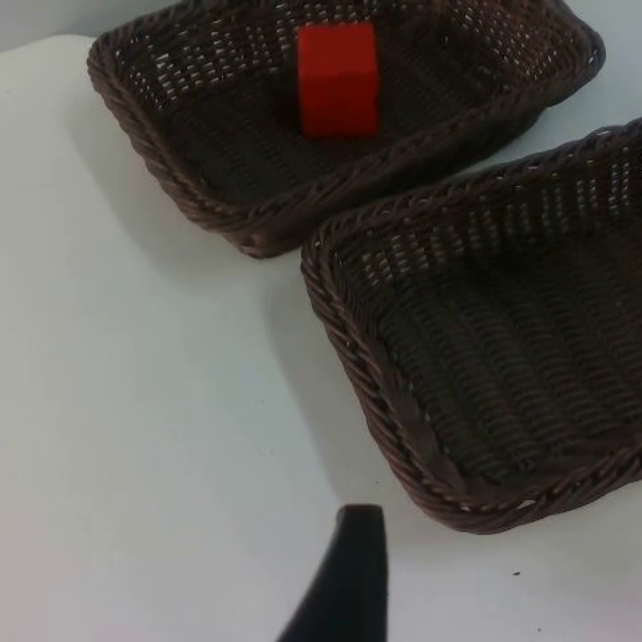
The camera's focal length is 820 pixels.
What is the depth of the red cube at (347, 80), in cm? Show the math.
Real size ≈ 4.9 cm
Edges: (298, 80), (377, 80)
Apparent size = 377 − 298 = 79 px
Distance from the camera = focal length × real size ÷ apparent size = 820 × 4.9 ÷ 79 = 50.9 cm
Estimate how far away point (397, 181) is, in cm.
48.8
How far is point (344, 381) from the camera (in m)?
0.468
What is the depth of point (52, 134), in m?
0.575
